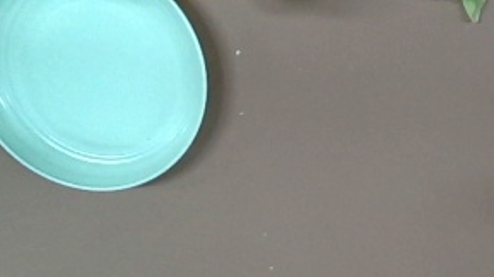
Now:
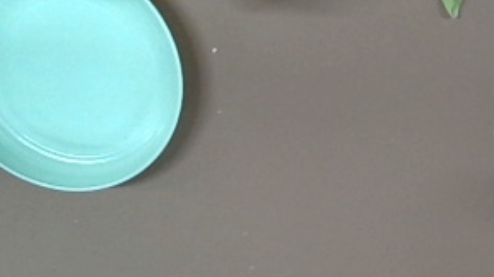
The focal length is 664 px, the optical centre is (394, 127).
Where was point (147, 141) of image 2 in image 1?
[170, 141]
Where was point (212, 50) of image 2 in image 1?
[236, 52]
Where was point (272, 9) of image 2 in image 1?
[296, 12]
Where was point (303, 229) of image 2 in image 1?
[322, 231]
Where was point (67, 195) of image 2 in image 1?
[89, 195]
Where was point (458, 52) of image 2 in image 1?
[479, 56]
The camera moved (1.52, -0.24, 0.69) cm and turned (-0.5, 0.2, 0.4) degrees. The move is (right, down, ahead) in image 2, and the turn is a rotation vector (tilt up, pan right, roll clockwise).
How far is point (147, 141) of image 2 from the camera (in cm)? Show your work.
Match in image 1: (170, 141)
Lens distortion: small
Without the rotation = (170, 141) rotated by (0.5, -0.2, -0.4) degrees = (168, 137)
Parallax in x = 168 − 147 = 21 px
Pixels from centre = 168 − 394 = -226 px
Depth = (focal length × move right − pixels from centre × move ahead) ÷ parallax = (664 × 1.52 − (-226) × 0.69) ÷ 21 = (1009.28 − (-155.94)) ÷ 21 = 1165.22 ÷ 21 = 55.5 cm
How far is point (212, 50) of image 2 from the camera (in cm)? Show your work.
Match in image 1: (236, 52)
Lens distortion: small
Without the rotation = (236, 52) rotated by (0.5, -0.2, -0.4) degrees = (233, 47)
Parallax in x = 233 − 212 = 21 px
Pixels from centre = 233 − 394 = -161 px
Depth = (focal length × move right − pixels from centre × move ahead) ÷ parallax = (664 × 1.52 − (-161) × 0.69) ÷ 21 = (1009.28 − (-111.09)) ÷ 21 = 1120.37 ÷ 21 = 53.4 cm
